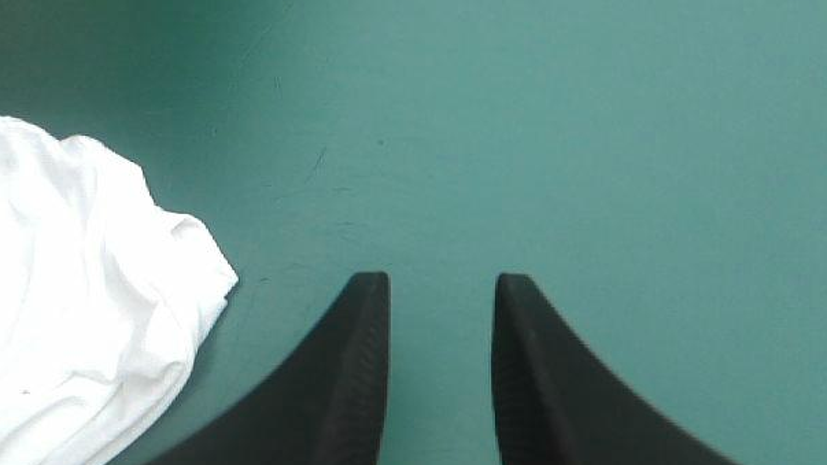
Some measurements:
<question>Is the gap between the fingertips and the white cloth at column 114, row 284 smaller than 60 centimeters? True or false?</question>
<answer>true</answer>
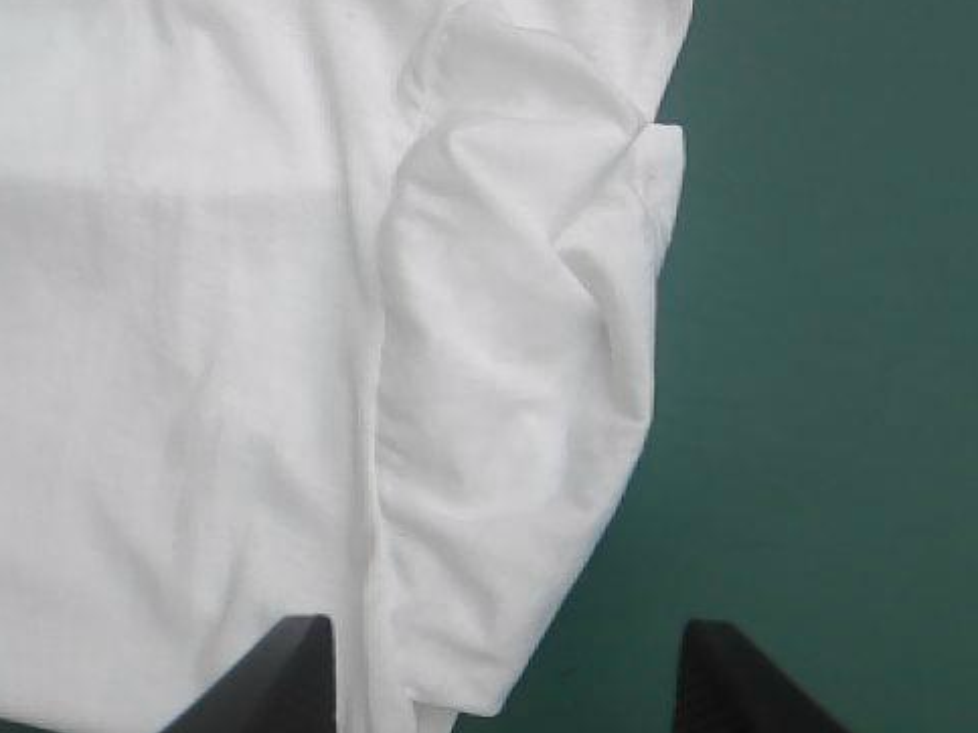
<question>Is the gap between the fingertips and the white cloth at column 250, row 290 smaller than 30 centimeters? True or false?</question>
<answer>true</answer>
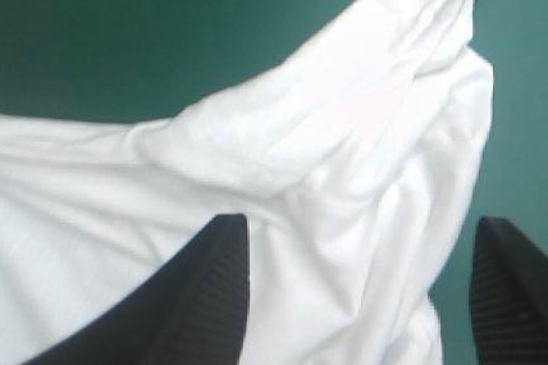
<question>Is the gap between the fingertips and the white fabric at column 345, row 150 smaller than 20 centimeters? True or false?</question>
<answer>true</answer>
